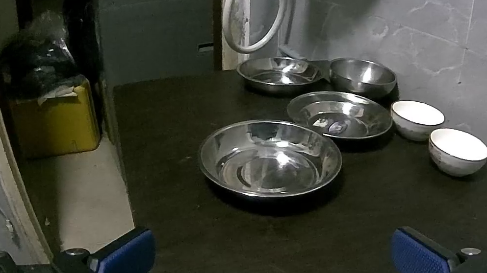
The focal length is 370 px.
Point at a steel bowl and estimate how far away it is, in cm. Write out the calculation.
Position in the image: (254, 159)
Edges: (199, 159), (341, 159)
Apparent size = 341 - 199 = 142 px
Physical size ≈ 16.3 cm
Depth = focal length * physical size / apparent size = 370 * 16.3 / 142 = 42.5 cm
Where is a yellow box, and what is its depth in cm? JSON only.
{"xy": [58, 125], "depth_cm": 165.6}
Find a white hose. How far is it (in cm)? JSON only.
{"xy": [265, 39], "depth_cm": 94.9}
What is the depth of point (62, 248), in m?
1.223
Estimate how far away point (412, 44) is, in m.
0.596
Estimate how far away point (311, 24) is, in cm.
87.5
